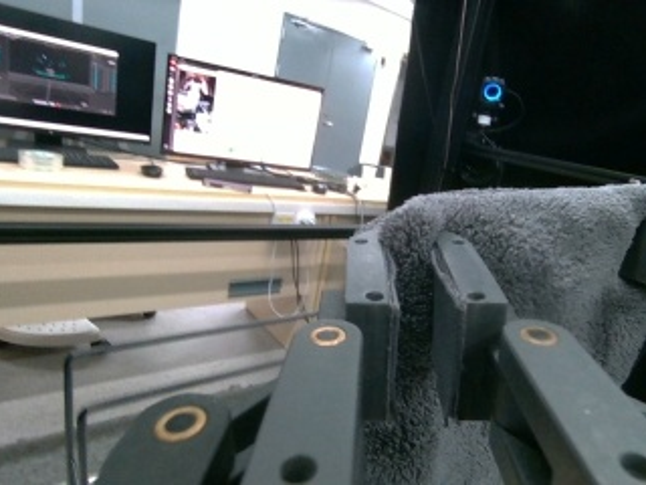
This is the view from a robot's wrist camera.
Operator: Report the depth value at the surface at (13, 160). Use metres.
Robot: About 1.31 metres.
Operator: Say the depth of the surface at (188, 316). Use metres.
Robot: About 2.18 metres.
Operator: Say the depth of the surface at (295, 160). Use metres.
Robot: About 1.94 metres.
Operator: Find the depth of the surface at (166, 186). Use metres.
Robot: About 1.42 metres.
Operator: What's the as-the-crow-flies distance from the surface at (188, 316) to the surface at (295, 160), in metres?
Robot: About 0.92 metres.
